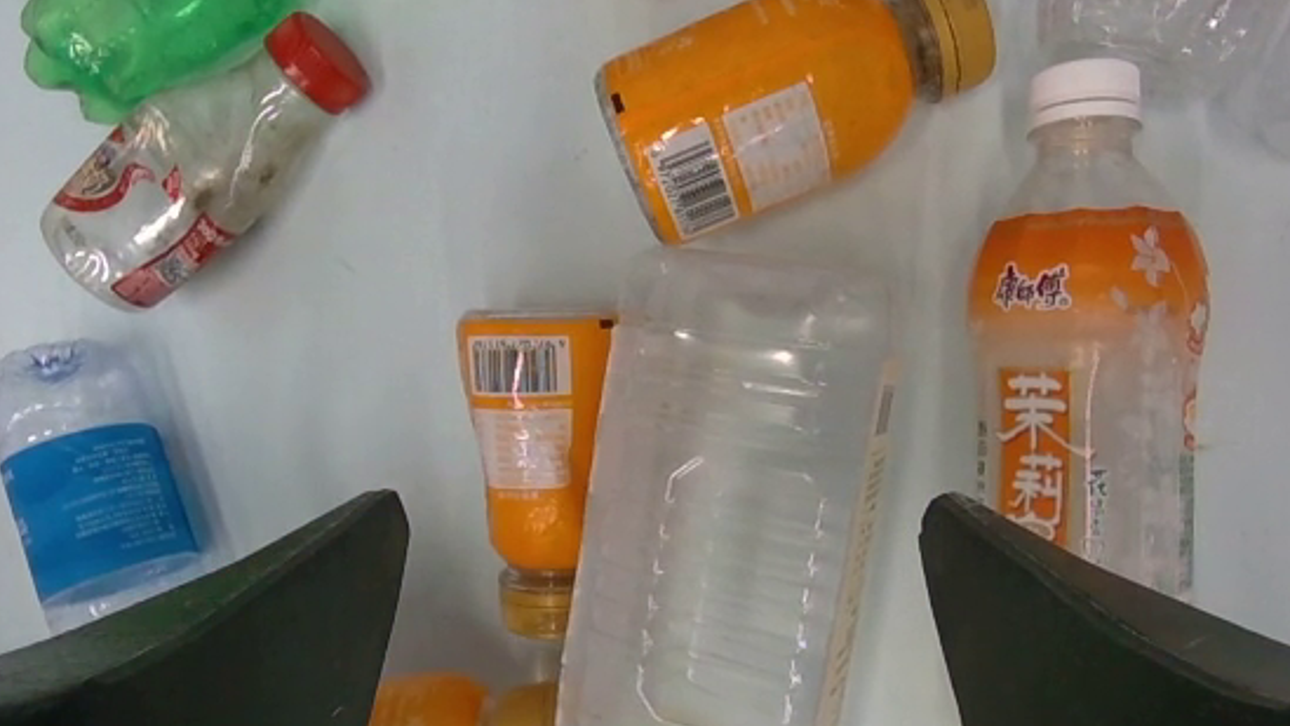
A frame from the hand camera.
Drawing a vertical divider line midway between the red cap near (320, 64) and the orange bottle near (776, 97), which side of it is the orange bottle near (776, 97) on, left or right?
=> right
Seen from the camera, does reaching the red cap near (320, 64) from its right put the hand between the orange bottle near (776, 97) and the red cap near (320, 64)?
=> yes
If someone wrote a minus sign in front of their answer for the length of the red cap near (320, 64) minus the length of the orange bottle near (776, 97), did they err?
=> no
